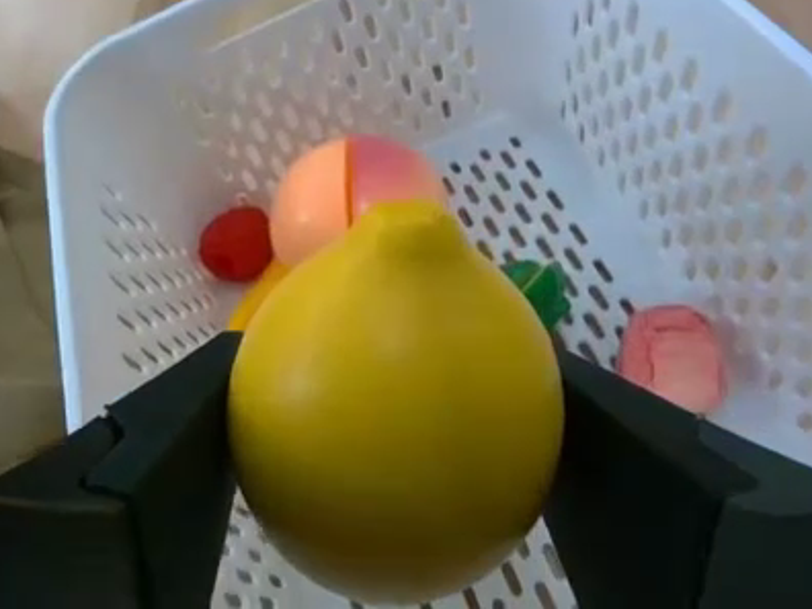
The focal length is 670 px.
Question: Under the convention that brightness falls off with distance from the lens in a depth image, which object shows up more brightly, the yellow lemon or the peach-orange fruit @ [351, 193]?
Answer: The yellow lemon.

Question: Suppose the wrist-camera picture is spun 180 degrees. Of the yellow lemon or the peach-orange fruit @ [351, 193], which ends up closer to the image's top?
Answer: The yellow lemon.

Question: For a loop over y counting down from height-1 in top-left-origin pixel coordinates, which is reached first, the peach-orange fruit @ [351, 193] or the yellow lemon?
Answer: The yellow lemon.

